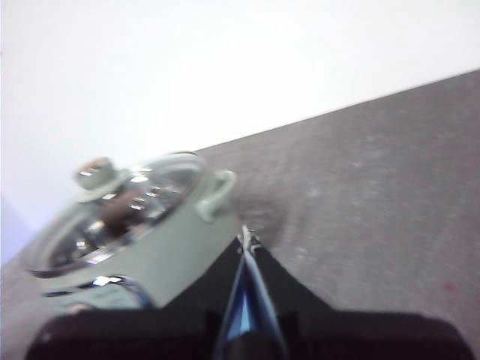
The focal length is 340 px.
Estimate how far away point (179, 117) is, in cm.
92.6
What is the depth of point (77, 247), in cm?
46.6
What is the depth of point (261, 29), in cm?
73.7
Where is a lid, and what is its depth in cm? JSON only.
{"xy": [79, 238], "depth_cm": 47.3}
